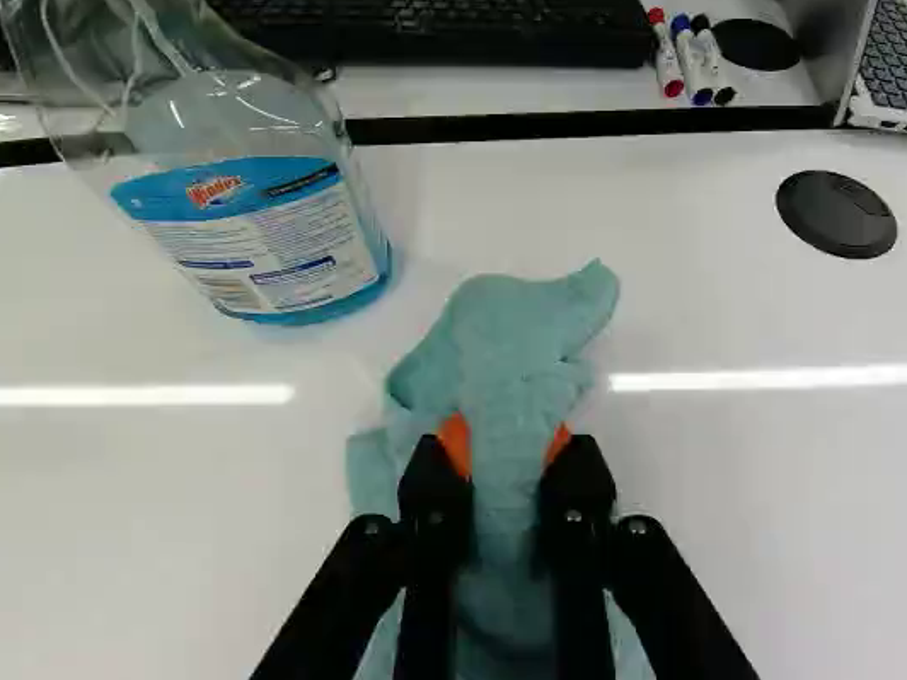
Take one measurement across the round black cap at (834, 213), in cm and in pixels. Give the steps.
Physical size ≈ 9.1 cm
Endpoints: (779, 186), (893, 243)
Size in pixels = sqrt((893 - 779)^2 + (243 - 186)^2) = 127 px
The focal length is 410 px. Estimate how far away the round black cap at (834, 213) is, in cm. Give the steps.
Depth = focal length * physical size / size in pixels = 410 * 9.1 / 127 = 29.4 cm
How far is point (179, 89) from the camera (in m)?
0.151
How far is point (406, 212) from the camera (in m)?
0.307
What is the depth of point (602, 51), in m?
0.368
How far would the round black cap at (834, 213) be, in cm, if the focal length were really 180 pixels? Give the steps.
Depth = focal length * physical size / size in pixels = 180 * 9.1 / 127 = 12.9 cm
